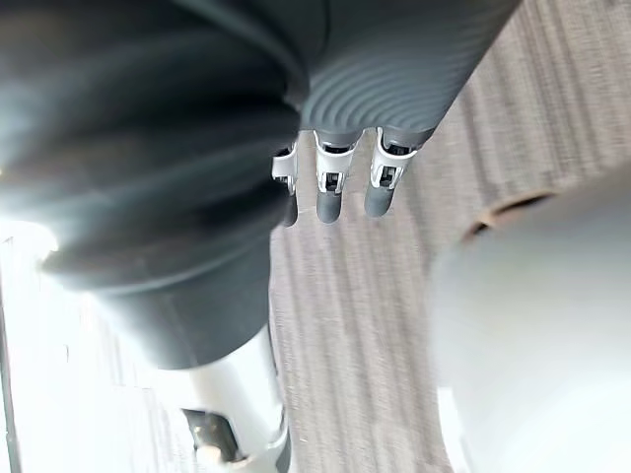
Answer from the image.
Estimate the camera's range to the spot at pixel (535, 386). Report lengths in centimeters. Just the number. 6
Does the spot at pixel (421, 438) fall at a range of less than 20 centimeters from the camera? No.
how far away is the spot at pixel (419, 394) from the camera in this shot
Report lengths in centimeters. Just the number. 53
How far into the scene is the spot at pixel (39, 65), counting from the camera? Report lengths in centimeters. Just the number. 4
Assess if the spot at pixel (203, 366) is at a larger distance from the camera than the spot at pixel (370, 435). No.
